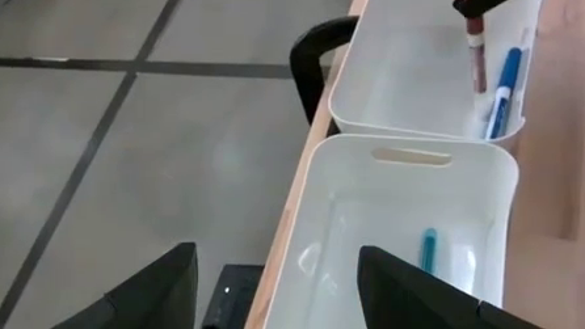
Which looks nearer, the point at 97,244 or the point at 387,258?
the point at 387,258

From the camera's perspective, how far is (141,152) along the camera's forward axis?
1691 mm

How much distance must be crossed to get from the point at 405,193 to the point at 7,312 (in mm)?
1669

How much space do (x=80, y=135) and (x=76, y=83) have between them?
368mm

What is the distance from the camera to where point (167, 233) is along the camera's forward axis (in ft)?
4.755

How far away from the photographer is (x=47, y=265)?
1.509m

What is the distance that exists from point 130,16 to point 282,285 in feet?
7.539

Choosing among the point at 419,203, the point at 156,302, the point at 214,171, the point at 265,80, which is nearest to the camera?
the point at 156,302

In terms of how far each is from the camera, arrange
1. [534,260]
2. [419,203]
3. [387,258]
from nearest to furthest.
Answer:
[387,258] < [534,260] < [419,203]

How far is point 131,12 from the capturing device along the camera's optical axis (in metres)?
2.236

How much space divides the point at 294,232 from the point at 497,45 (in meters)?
0.278

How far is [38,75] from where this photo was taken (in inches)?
85.92

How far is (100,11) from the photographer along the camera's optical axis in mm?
2330

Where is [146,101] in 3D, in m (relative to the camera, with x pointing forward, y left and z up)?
(1.841, 0.648, 0.278)

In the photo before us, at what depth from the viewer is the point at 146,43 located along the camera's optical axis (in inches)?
80.98

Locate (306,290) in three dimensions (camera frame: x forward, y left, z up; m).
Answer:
(0.320, -0.010, -0.096)

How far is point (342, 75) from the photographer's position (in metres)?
0.354

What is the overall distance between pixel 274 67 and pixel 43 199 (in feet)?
3.674

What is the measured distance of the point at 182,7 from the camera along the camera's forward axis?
2134 mm

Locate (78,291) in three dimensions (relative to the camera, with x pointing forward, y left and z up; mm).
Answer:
(1411, 764, -452)

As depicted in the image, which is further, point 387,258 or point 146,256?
point 146,256

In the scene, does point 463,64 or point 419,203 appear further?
point 463,64

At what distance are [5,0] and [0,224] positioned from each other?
5.967 feet
